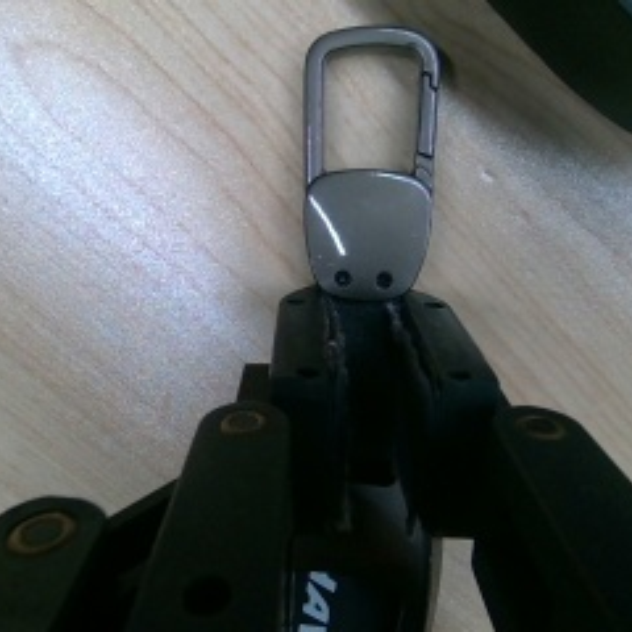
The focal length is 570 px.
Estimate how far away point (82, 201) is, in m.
0.101
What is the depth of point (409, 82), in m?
0.095
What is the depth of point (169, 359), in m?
0.109
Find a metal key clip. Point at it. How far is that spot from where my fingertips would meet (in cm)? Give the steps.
Where the fingertips would meet: pixel (357, 349), depth ≈ 11.2 cm
Metal key clip: pixel (369, 204), depth ≈ 7.9 cm
Ahead = object depth - fingertip depth = 7.9 - 11.2 = -3.3 cm
Right of the fingertips ≈ -0.1 cm
Down from the fingertips ≈ -2.2 cm
Straight-line distance = √(ahead² + right² + down²) = √((-3.3)² + (-0.1)² + (-2.2)²) = 4.0 cm
